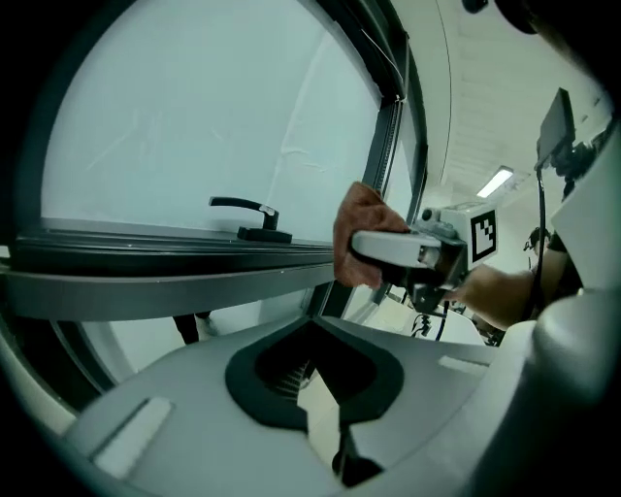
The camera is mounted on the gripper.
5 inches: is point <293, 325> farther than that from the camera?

no

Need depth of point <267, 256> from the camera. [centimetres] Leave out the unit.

25.3

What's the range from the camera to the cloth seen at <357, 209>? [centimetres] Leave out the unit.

16.5

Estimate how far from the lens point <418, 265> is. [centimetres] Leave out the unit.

13.7

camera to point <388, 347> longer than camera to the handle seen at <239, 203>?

no

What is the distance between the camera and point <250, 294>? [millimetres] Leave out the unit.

252

